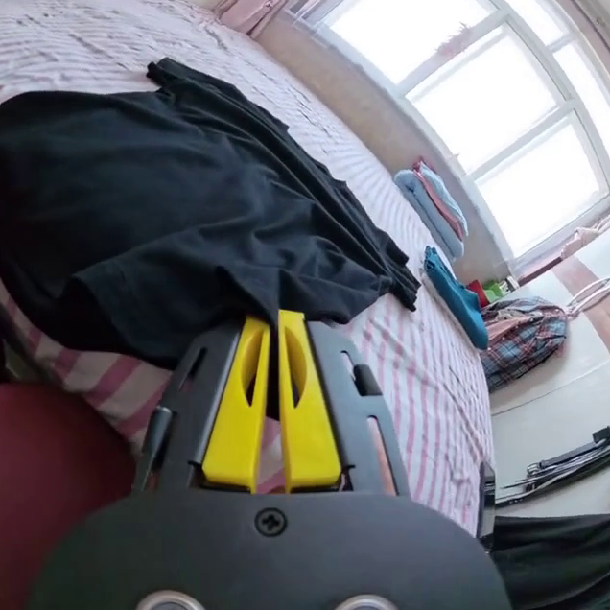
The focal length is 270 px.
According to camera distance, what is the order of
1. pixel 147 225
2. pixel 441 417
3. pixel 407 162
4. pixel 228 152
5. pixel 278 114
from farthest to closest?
pixel 407 162 > pixel 278 114 > pixel 441 417 > pixel 228 152 > pixel 147 225

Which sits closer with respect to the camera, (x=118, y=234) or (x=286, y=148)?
(x=118, y=234)

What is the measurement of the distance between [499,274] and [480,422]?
2310mm

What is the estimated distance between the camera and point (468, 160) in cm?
214.3

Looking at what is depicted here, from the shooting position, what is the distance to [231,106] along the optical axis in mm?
466

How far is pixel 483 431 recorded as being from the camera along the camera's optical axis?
650 millimetres

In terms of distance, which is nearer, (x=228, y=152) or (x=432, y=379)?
(x=228, y=152)

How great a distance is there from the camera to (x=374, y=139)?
6.733 feet

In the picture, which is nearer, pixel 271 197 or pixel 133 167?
pixel 133 167

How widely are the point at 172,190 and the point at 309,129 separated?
85.7 centimetres

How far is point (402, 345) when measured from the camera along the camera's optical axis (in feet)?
1.651

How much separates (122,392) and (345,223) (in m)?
0.519

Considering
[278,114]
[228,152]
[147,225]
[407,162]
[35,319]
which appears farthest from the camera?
[407,162]

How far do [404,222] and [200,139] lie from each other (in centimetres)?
108.8

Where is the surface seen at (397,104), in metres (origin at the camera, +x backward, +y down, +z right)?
(-1.841, -1.650, 0.808)

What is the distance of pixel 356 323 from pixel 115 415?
0.351 m

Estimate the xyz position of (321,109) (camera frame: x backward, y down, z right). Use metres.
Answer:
(-1.485, -1.243, 0.139)

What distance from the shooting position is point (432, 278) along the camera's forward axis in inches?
36.05

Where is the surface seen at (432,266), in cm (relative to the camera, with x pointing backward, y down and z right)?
(-90.8, -13.9, 45.3)

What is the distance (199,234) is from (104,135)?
182mm

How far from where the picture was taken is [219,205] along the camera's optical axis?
307 millimetres

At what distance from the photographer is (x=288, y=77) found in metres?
1.511

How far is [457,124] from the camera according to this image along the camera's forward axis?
2.028 m
